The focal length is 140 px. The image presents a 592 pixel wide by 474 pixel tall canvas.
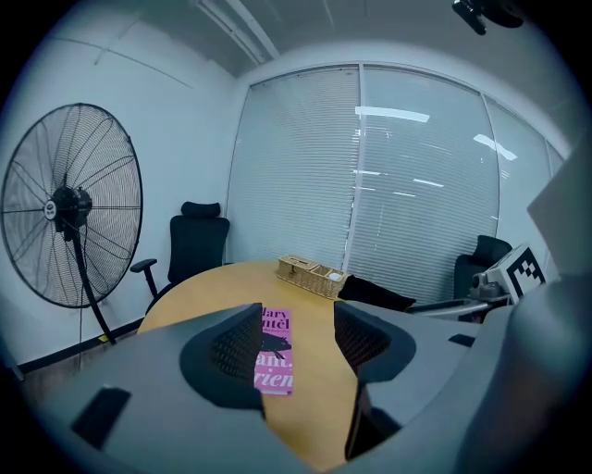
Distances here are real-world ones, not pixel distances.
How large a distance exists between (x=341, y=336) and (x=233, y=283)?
22.09 inches

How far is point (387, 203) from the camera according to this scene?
2.396ft

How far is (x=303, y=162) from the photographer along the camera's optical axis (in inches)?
34.63

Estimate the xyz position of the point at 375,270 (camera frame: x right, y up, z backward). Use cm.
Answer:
(48.9, -21.7, -79.4)

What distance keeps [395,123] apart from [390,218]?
628 millimetres

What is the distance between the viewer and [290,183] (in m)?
0.930

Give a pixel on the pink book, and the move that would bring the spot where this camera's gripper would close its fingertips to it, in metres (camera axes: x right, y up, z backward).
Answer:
[275,355], offset (-0.053, -0.193, -0.127)

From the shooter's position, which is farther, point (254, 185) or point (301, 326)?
point (254, 185)

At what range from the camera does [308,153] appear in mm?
860

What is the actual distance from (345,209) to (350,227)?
0.112 m

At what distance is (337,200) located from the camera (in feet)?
2.744

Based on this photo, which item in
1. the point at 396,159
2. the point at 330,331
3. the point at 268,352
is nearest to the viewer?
the point at 268,352

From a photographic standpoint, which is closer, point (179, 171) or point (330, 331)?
point (330, 331)

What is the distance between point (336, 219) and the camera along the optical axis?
2.798 feet

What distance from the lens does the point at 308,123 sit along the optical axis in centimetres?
83.0

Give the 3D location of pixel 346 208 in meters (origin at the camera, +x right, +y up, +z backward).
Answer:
(0.305, 0.169, -0.823)

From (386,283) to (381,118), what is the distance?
106.5 centimetres

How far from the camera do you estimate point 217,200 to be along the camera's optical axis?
113.7cm
